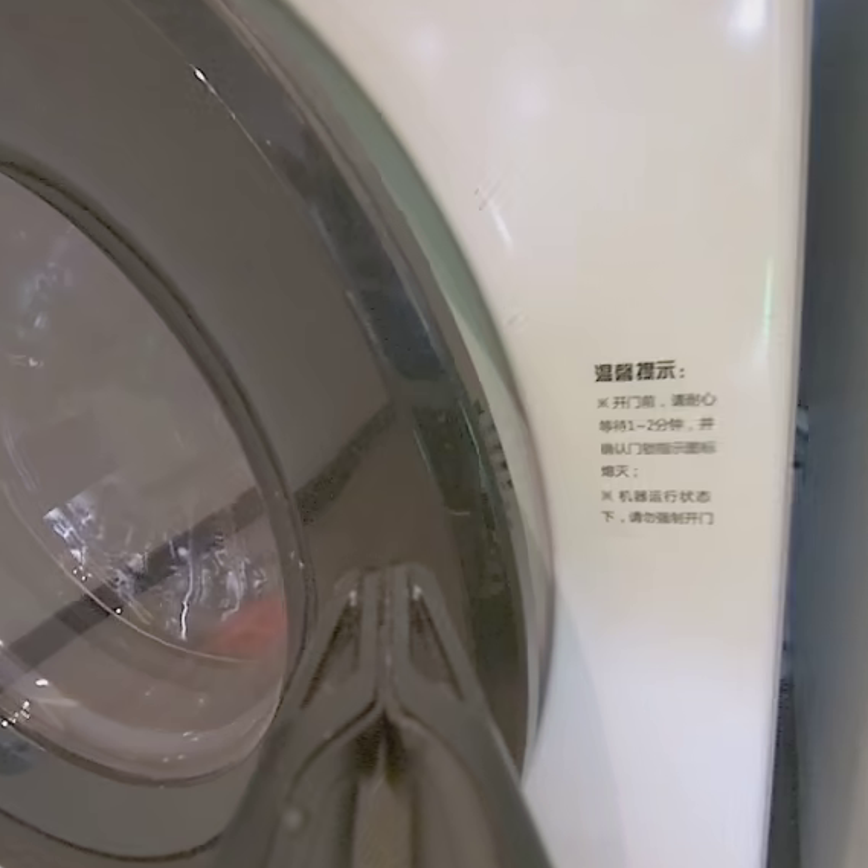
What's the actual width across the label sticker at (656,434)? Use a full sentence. The breadth of the label sticker at (656,434) is about 1.2 inches.
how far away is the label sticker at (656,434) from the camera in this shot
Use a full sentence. The label sticker at (656,434) has a depth from the camera of 7.5 inches.
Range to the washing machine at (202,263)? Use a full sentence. From the lens, the washing machine at (202,263) is about 7.5 inches away.
